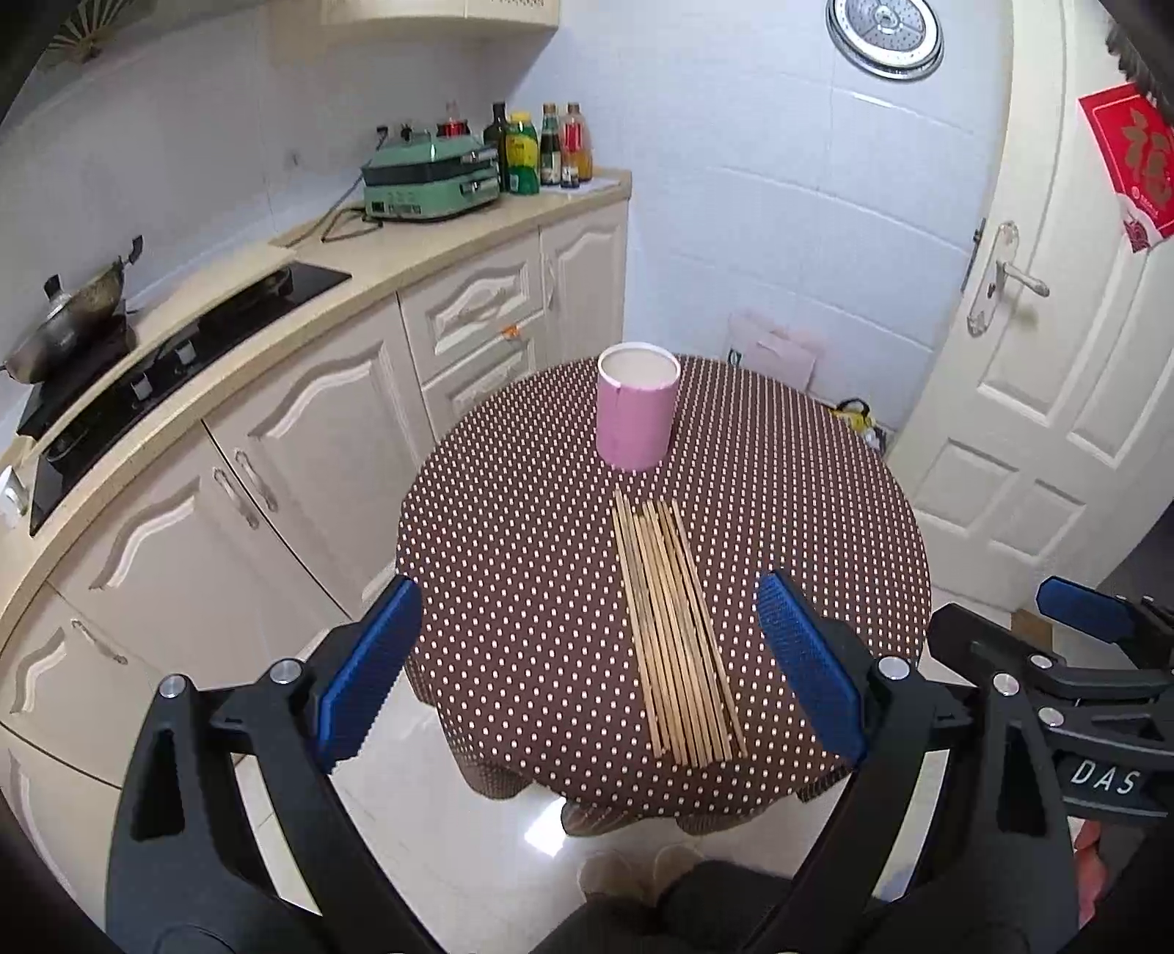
Query: Give your best guess for how wide the pink cup is. I need it in centimetres. Roughly is fine. Format: JSON
Result: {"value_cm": 8}
Query: Along whichever side is longest, how long is the pink cup? I need it in centimetres. Roughly is fine. Format: JSON
Result: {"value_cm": 13}
Query: closest to cam between the small round table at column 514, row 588 and the cream cabinets? Format: JSON
Result: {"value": "small round table"}
